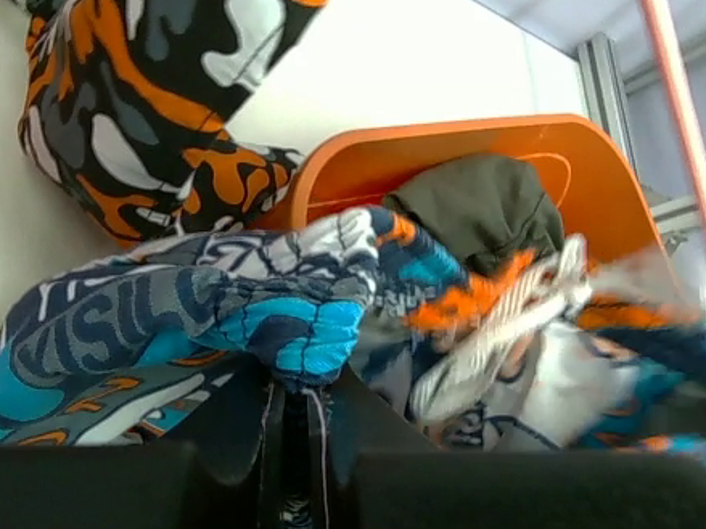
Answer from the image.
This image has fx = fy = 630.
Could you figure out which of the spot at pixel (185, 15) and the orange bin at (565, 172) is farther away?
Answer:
the orange bin at (565, 172)
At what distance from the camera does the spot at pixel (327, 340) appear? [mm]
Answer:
104 mm
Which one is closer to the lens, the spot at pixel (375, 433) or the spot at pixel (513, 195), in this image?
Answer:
the spot at pixel (375, 433)
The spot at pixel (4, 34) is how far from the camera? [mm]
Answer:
413 mm
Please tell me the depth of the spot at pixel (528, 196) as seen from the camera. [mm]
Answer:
486 mm
